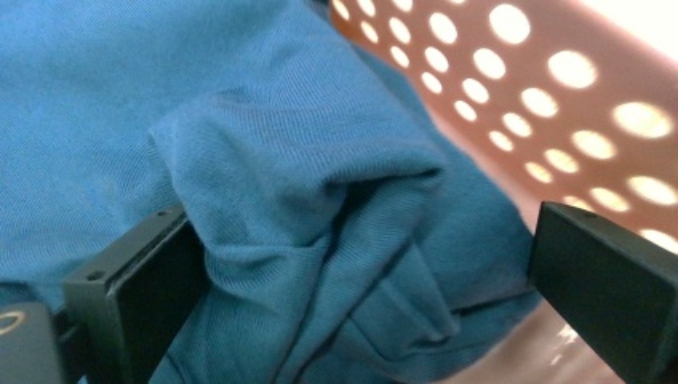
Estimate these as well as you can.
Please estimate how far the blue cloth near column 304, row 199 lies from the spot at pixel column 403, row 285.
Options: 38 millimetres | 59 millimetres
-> 38 millimetres
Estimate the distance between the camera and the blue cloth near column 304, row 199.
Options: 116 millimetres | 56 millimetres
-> 56 millimetres
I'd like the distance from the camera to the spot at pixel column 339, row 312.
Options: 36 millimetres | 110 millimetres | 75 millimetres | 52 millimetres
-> 75 millimetres
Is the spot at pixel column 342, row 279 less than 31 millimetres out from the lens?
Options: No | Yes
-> No
